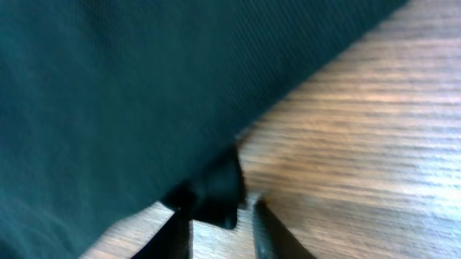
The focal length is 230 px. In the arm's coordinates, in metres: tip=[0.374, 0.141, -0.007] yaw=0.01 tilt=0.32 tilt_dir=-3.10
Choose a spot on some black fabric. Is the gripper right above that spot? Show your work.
Black fabric: pixel (140, 79)
Where the gripper would land: (228, 213)
Gap right in the image ≈ -0.031 m
Gap up in the image ≈ 0.052 m
Image right, in the arm's axes = (cos(yaw), sin(yaw)) = (cos(0.01), sin(0.01)) = (1.000, 0.010)
Image up, in the arm's axes = (-sin(yaw), cos(yaw)) = (-0.010, 1.000)
Move = gap right * image right + gap up * image up = -0.031 * (1.000, 0.010) + 0.052 * (-0.010, 1.000) = (-0.032, 0.052) m
Goal = tip + move = (0.374, 0.141) + (-0.032, 0.052) = (0.342, 0.193) m
Length of the move = sqrt((-0.032)^2 + 0.052^2) = 0.061 m
Lined up (within 0.02 m)? 0.061 >= 0.02, so no
